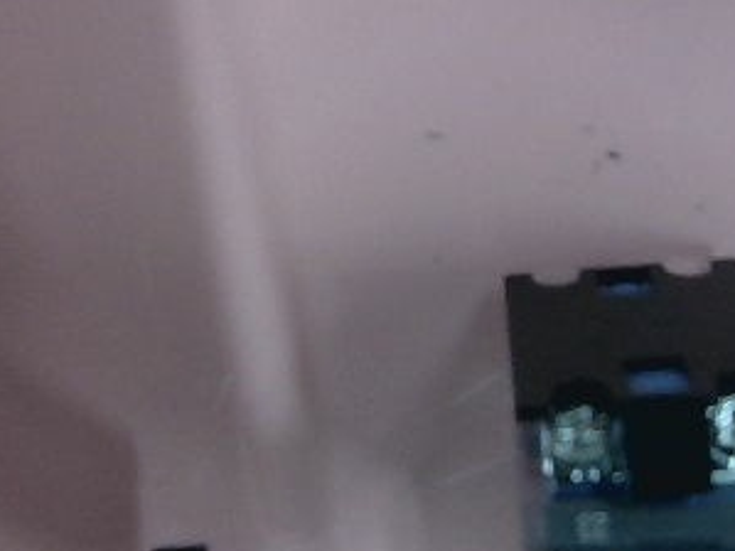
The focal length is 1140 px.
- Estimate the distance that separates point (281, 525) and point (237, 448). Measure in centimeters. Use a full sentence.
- As the crow flies, point (281, 525) to point (237, 448) is 1.3 centimeters.
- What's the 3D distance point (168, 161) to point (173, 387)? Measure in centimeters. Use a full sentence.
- The straight-line distance between point (168, 161) and point (173, 387) is 3.1 centimeters.
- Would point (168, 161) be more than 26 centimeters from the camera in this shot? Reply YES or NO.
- NO
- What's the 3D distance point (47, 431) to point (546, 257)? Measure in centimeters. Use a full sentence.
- Between point (47, 431) and point (546, 257), the distance is 6.9 centimeters.
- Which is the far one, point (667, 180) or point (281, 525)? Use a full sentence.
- Between point (667, 180) and point (281, 525), the object deeper in the scene is point (281, 525).
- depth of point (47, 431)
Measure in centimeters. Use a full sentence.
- The z-distance from the camera to point (47, 431) is 15.6 centimeters.
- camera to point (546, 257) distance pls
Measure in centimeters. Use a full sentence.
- The range from the camera to point (546, 257) is 14.3 centimeters.
